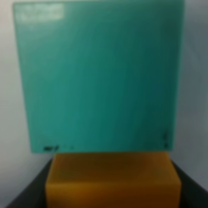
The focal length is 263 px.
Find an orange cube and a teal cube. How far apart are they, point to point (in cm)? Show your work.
Orange cube: pixel (112, 180), depth ≈ 9.4 cm
Teal cube: pixel (98, 78), depth ≈ 7.8 cm
Difference across the image ≈ 3.5 cm
Depth difference = 9.4 - 7.8 = 1.6 cm
Straight-line distance = sqrt(difference across the image^2 + depth difference^2) = sqrt(3.5^2 + 1.6^2) = 3.8 cm
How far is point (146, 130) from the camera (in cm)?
8.6
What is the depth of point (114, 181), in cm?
9.4
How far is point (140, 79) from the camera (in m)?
0.08
